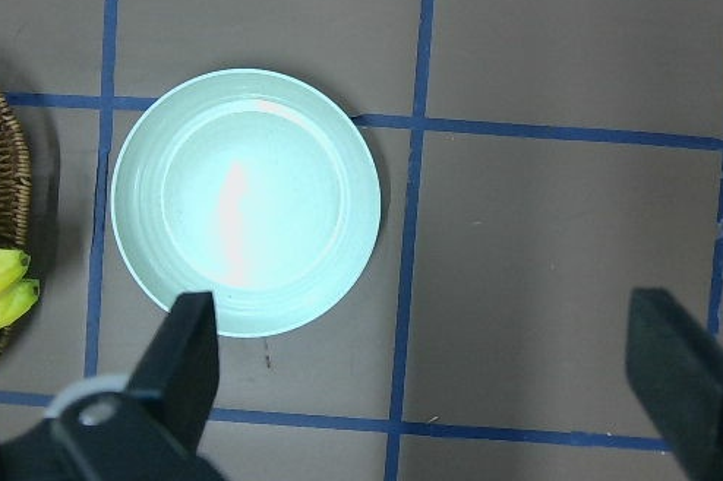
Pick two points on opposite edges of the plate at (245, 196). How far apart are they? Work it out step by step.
Physical span ~ 19.8 cm
Edge pixels: (124, 147), (369, 255)
Apparent span = sqrt((369 - 124)**2 + (255 - 147)**2) = 268 px
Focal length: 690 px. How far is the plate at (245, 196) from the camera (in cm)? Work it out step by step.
Depth = focal length * physical span / apparent span = 690 * 19.8 / 268 = 51.0 cm
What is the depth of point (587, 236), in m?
0.529
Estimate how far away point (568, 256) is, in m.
0.529
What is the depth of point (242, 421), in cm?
53.6
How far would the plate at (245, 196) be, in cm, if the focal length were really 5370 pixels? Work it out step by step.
Depth = focal length * physical span / apparent span = 5370 * 19.8 / 268 = 396.7 cm
